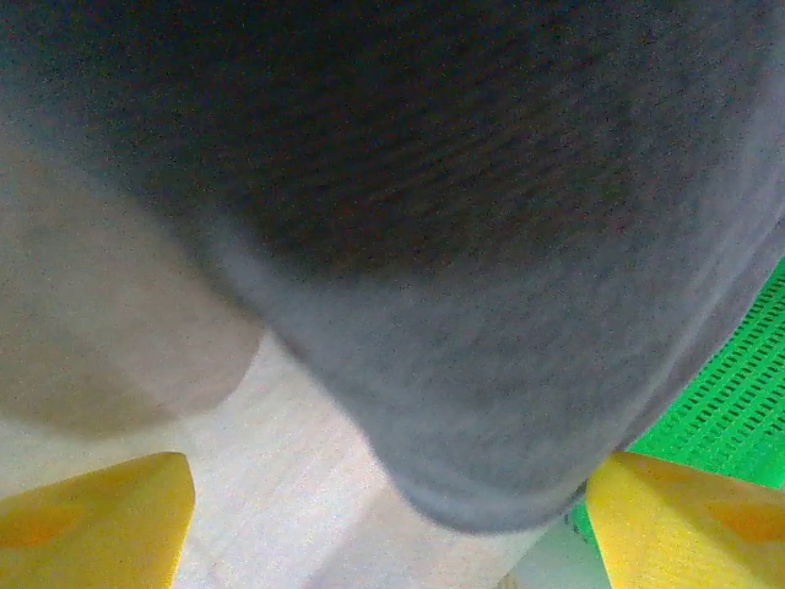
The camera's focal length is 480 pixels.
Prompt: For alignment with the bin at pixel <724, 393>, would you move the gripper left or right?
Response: Pretty sure it's right.

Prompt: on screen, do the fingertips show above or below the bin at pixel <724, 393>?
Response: The fingertips appear below the bin at pixel <724, 393> in the photo.

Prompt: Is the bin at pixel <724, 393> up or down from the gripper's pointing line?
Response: Move down.

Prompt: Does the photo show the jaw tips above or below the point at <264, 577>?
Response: In the photo, the jaw tips are above the point at <264, 577>.

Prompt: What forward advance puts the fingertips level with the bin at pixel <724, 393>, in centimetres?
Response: Approx. 22.3 centimetres.

